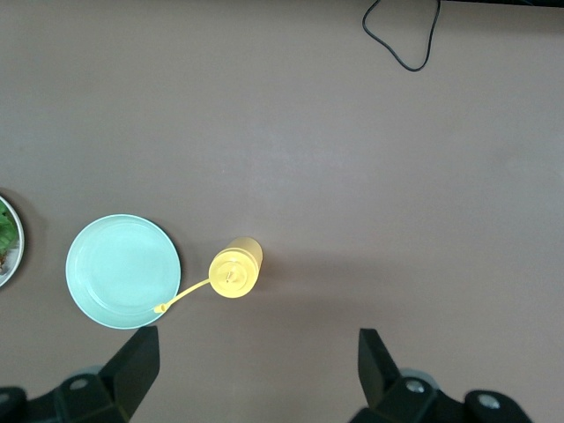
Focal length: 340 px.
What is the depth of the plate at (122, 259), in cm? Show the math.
Physical size ≈ 19.6 cm
Edge pixels: (90, 318), (153, 224)
Size in the image = √((153 - 90)² + (318 - 224)²) = 113 px
Depth = focal length × physical size / size in the image = 340 × 19.6 / 113 = 59.0 cm
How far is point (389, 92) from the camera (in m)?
0.587
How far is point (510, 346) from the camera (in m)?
0.602
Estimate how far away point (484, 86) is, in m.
0.585
